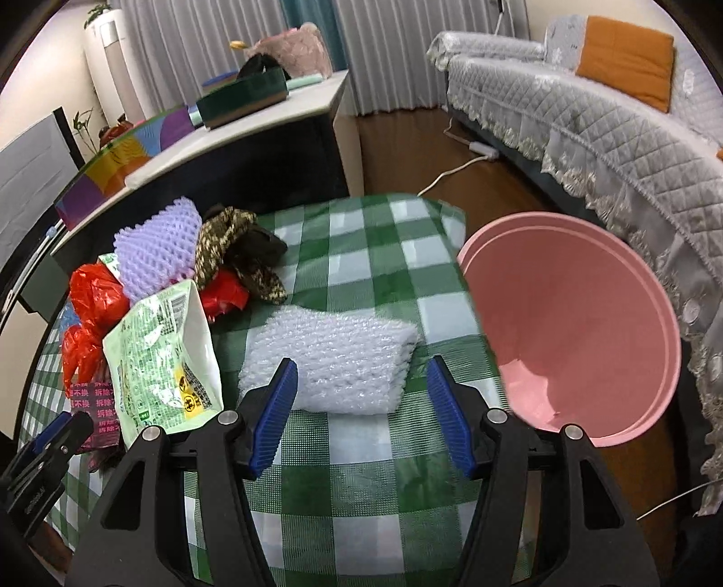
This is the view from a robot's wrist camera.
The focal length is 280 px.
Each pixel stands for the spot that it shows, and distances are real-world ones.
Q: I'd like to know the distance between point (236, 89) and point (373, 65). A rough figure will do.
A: Approx. 1.79 m.
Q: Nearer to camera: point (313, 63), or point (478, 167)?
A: Point (313, 63).
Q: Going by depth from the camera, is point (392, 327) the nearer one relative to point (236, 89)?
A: Yes.
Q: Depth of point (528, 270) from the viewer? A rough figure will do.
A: Approx. 0.30 m.
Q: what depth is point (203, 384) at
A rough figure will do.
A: Approx. 0.13 m.
